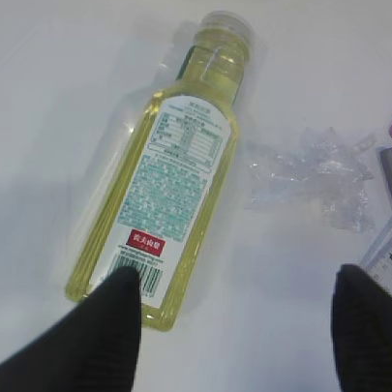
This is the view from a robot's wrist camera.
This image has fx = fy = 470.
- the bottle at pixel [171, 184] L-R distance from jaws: left by 3.4 cm
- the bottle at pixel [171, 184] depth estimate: 25.6 cm
